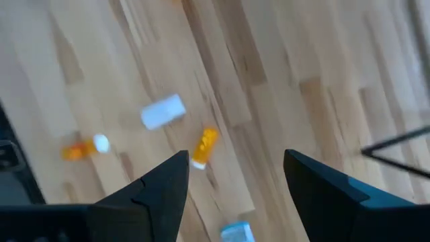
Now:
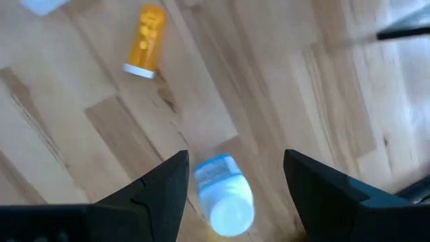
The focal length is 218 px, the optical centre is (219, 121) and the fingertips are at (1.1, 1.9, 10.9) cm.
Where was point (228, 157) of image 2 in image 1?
[246, 225]
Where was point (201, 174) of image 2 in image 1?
[226, 235]
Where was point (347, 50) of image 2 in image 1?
[339, 161]
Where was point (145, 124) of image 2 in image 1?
[195, 197]
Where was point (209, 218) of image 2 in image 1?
out of view
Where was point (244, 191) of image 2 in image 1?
out of view
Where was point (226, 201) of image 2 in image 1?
out of view
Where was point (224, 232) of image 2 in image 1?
out of view
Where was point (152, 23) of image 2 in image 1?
[209, 135]
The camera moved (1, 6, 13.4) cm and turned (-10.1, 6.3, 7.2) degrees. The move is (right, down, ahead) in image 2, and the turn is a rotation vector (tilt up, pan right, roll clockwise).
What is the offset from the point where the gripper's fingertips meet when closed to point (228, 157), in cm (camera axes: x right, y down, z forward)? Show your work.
In image 1: (246, 225)
Lens distortion: small
Without the rotation = (246, 225) rotated by (10.1, -6.3, -7.2) degrees = (231, 178)
Disparity in y = 178 − 157 = 21 px
Pixels from centre = 178 − 121 = 57 px
Depth = (focal length × move down − pixels from centre × move ahead) / disparity = (218 × 6 − 57 × 13.4) / 21 = (1308 − 763.8) / 21 = 544.2 / 21 = 25.9 cm
Right of the camera = (x − centre x) × depth / focal length = (228 − 219) × 25.9 / 218 = 1.1 cm
Down from the camera = (y − centre y) × depth / focal length = (157 − 121) × 25.9 / 218 = 4.3 cm
Offset = (right, down, depth) − fingertips = (1.1, 4.3, 25.9) − (1.1, 1.9, 10.9) = (0.0, 2.4, 15.0) cm
Between the fingers? no
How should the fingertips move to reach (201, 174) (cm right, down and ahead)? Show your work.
In image 1: (226, 235)
Lens distortion: small, but the point shifts too little to triangulate reliably
Depth by eye ≈ 24.0 cm
Right of the camera = (x − centre x) × depth / focal length = (201 − 219) × 24.0 / 218 = -2.0 cm
Down from the camera = (y − centre y) × depth / focal length = (174 − 121) × 24.0 / 218 = 5.8 cm
Offset = (right, down, depth) − fingertips = (-2.0, 5.8, 24.0) − (1.1, 1.9, 10.9) = (-3.1, 3.9, 13.1) cm
Between the fingers? no
